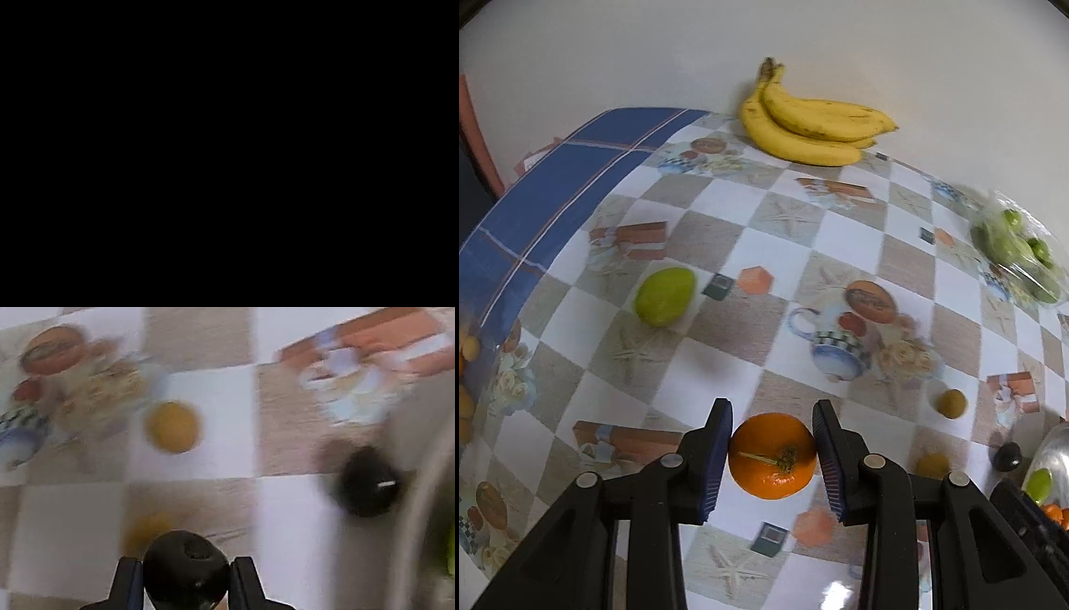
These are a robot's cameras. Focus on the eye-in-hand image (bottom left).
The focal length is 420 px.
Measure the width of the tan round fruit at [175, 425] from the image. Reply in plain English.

The tan round fruit at [175, 425] has a width of 0.029m.

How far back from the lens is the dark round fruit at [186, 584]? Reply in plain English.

The dark round fruit at [186, 584] appears at a camera distance of 0.114m.

